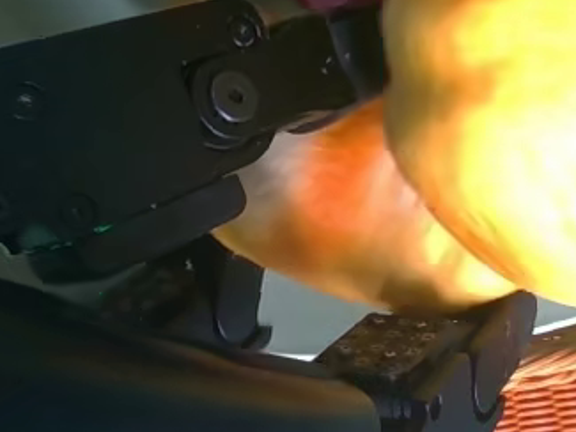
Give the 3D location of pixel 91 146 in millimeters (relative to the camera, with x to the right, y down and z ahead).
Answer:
(-20, -7, 76)

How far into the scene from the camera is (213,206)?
0.09 meters

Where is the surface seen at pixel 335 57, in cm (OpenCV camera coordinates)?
(0.6, -2.0, 8.9)

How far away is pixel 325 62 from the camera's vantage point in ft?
0.29

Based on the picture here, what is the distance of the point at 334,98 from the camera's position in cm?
9.0

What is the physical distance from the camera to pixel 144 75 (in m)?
0.08

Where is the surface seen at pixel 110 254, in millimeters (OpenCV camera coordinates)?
(-19, 4, 79)

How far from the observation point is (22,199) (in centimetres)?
7.3

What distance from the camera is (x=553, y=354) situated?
242 millimetres

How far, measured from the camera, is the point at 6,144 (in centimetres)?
7.2

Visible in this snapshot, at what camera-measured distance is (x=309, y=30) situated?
3.45 inches

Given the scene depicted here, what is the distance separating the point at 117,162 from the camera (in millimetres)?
77
